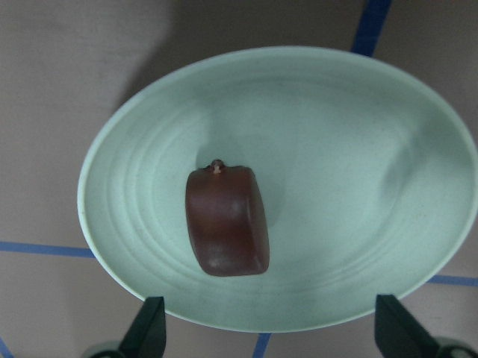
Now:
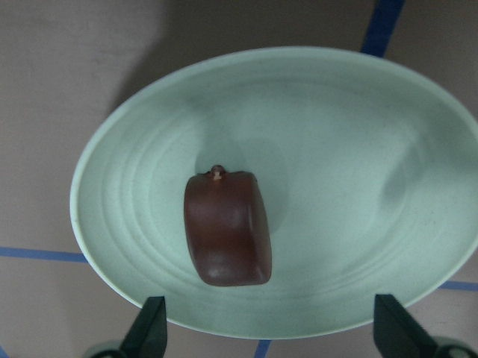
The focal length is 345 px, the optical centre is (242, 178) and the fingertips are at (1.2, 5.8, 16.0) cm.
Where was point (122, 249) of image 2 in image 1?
[126, 243]
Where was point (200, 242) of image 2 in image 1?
[201, 234]
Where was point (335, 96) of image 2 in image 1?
[328, 94]
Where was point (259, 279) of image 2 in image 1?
[257, 268]
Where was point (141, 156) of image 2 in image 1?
[145, 151]
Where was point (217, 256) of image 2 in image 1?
[217, 246]
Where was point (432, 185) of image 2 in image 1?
[422, 179]
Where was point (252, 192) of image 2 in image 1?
[250, 185]
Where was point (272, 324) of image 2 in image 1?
[272, 318]
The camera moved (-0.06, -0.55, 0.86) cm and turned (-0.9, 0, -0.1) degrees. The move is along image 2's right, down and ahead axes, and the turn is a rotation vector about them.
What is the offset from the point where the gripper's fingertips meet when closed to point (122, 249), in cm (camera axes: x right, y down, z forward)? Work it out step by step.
Match in image 1: (126, 243)
Lens distortion: small
Without the rotation = (126, 243) rotated by (0.9, 0, 0.1) degrees = (126, 237)
Shift in y = 237 − 249 = -12 px
Pixels from centre = 237 − 178 = 59 px
Depth = (focal length × move down − pixels from centre × move ahead) ÷ shift = (345 × (-0.55) − 59 × 0.86) ÷ (-12) = (-189.75 − 50.74) ÷ (-12) = -240.49 ÷ (-12) = 20.0 cm
Right of the camera = (x − centre x) × depth ÷ focal length = (122 − 242) × 20.0 ÷ 345 = -7.0 cm
Down from the camera = (y − centre y) × depth ÷ focal length = (249 − 178) × 20.0 ÷ 345 = 4.1 cm
Offset = (right, down, depth) − fingertips = (-7.0, 4.1, 20.0) − (1.2, 5.8, 16.0) = (-8.2, -1.7, 4.0) cm
Between the fingers? no
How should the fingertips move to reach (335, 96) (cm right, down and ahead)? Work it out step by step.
Match in image 1: (328, 94)
Lens distortion: small
Without the rotation = (328, 94) rotated by (0.9, 0, 0.1) degrees = (328, 88)
Shift in y = 88 − 96 = -8 px, too small to triangulate
Depth ≈ 14.2 cm
Right of the camera = (x − centre x) × depth ÷ focal length = (335 − 242) × 14.2 ÷ 345 = 3.8 cm
Down from the camera = (y − centre y) × depth ÷ focal length = (96 − 178) × 14.2 ÷ 345 = -3.4 cm
Offset = (right, down, depth) − fingertips = (3.8, -3.4, 14.2) − (1.2, 5.8, 16.0) = (2.6, -9.2, -1.8) cm
Between the fingers? no
